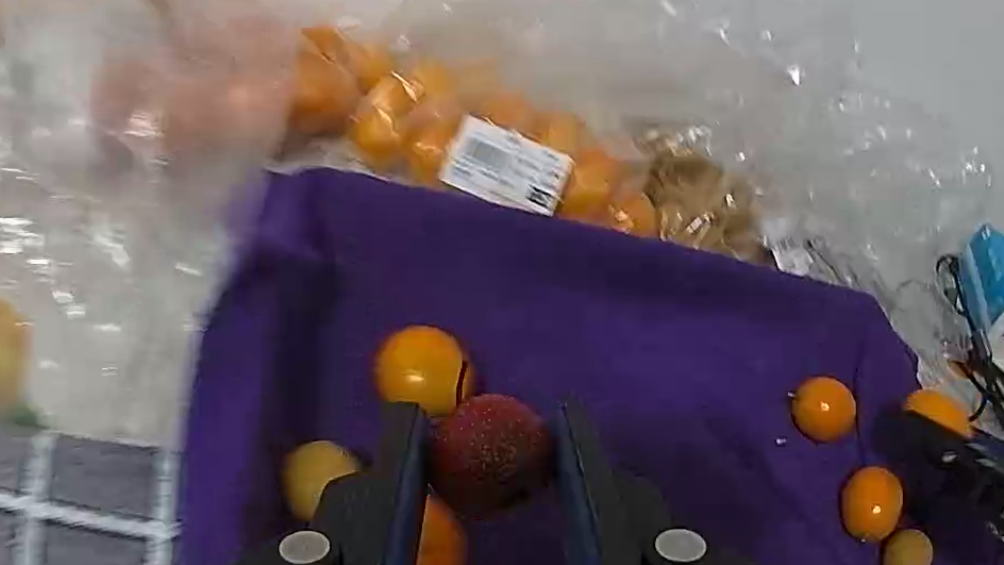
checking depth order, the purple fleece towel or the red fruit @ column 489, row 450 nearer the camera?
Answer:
red fruit
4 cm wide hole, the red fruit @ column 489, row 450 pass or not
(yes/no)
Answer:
yes
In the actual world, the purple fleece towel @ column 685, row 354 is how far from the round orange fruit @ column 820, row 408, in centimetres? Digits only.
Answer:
7.2
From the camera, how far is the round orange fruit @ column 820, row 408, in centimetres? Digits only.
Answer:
27.5
